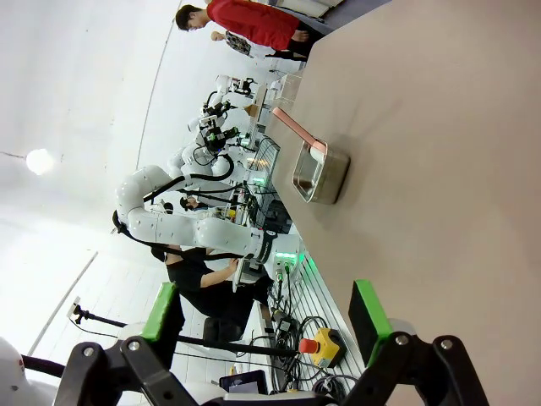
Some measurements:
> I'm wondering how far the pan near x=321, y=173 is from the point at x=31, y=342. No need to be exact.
About 301 centimetres.
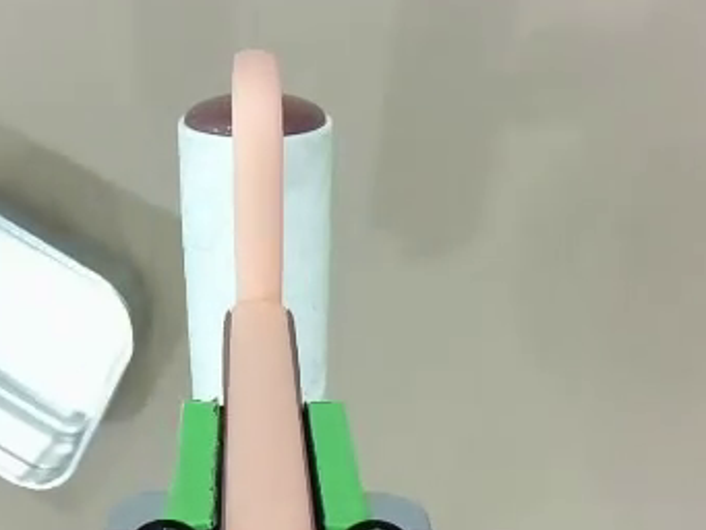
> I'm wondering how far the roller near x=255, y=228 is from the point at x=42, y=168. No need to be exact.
About 25 centimetres.
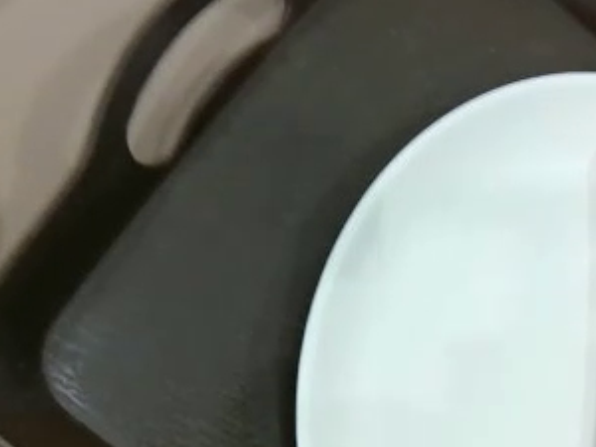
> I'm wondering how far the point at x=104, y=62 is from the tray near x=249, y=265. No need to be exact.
About 10 centimetres.
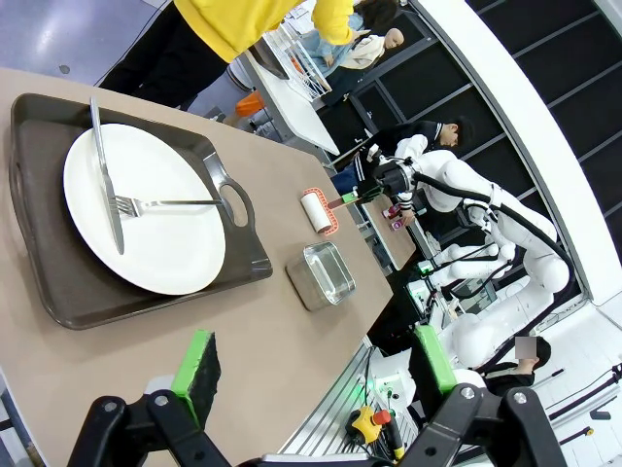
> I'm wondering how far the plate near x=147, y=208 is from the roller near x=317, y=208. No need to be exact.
About 54 centimetres.
